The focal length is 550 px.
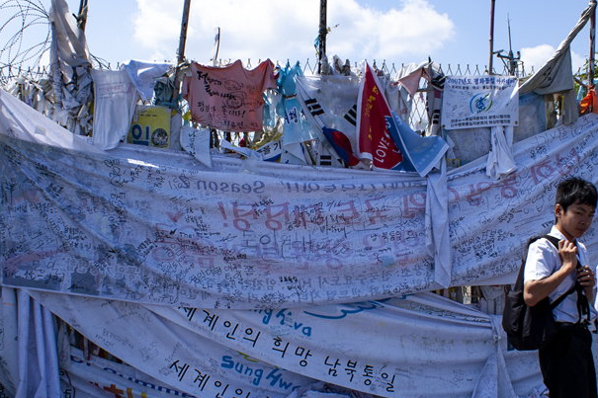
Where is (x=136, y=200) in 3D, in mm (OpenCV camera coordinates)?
(-1236, 20, 4222)

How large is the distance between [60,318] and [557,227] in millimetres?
3569

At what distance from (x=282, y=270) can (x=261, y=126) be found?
120 cm

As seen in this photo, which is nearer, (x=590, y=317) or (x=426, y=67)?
(x=590, y=317)

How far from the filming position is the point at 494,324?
4.27 meters

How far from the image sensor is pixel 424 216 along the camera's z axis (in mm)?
4329

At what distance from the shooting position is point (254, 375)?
13.9 ft

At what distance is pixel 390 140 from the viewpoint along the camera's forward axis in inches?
175

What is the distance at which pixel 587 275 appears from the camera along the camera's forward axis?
8.69 ft

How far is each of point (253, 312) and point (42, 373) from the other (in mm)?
1639

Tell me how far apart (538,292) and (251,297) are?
2196 mm

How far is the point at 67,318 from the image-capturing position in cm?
414

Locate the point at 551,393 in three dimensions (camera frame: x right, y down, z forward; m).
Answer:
(1.30, 1.01, 2.72)

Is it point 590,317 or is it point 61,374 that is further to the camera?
point 61,374

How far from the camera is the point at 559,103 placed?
15.3 ft

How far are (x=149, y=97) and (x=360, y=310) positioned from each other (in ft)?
7.68

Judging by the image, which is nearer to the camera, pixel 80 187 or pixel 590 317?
pixel 590 317

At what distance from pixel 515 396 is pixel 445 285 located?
42.1 inches

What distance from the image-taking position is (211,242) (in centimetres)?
417

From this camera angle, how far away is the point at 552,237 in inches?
108

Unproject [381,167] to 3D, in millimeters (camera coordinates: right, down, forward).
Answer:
(663, -251, 4406)
